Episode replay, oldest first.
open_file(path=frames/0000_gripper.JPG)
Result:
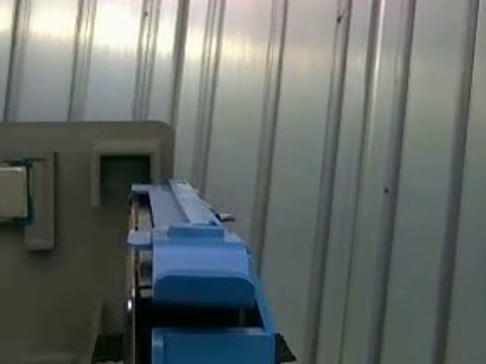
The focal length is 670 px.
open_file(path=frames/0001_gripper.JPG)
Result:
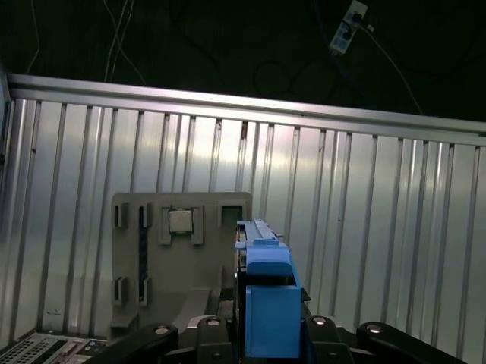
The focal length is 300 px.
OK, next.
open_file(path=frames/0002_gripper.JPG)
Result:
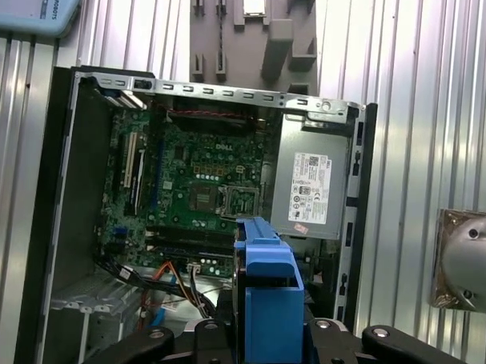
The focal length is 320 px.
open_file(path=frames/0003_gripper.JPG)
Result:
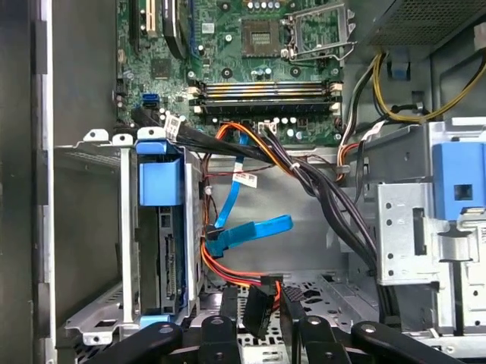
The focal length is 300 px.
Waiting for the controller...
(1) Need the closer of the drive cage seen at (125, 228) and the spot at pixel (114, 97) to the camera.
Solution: the drive cage seen at (125, 228)
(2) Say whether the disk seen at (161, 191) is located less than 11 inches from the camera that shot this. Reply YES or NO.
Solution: YES
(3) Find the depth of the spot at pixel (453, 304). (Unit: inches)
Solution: about 7.1 inches
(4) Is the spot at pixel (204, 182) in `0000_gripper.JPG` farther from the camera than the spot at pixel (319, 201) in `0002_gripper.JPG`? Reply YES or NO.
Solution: YES
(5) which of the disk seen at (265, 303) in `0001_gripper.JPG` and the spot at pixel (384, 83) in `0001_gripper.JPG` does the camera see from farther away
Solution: the spot at pixel (384, 83) in `0001_gripper.JPG`
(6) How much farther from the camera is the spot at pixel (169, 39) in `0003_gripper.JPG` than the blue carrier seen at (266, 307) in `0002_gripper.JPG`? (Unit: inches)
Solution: 6.2 inches
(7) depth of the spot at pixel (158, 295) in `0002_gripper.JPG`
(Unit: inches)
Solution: about 17.8 inches
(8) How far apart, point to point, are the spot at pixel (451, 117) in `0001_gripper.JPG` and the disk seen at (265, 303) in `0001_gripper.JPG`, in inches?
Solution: about 61.4 inches
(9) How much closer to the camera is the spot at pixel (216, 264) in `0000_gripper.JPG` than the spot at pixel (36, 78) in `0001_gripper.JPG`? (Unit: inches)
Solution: 13.3 inches
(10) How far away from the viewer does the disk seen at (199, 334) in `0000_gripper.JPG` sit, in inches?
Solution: about 4.6 inches
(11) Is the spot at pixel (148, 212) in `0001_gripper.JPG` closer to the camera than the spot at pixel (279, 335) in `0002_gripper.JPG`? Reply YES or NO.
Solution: NO
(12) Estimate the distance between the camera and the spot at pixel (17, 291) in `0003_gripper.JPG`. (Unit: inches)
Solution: about 6.5 inches
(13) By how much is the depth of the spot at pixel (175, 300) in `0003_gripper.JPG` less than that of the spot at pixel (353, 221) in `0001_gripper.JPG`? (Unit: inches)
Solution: 10.6 inches
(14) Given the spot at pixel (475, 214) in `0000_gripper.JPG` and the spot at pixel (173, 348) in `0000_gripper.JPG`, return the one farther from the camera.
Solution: the spot at pixel (475, 214) in `0000_gripper.JPG`
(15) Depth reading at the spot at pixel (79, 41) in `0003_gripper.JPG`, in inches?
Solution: about 8.8 inches
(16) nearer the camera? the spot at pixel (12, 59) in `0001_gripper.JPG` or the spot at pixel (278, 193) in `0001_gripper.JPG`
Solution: the spot at pixel (278, 193) in `0001_gripper.JPG`
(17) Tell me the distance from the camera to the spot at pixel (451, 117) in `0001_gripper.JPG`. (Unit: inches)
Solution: about 52.0 inches
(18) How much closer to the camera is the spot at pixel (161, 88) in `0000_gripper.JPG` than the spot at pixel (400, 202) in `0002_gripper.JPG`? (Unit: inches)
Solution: 4.3 inches
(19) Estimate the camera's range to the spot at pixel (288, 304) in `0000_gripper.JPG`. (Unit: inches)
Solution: about 17.1 inches
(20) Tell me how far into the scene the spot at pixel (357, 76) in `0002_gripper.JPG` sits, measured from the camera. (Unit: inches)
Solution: about 20.8 inches
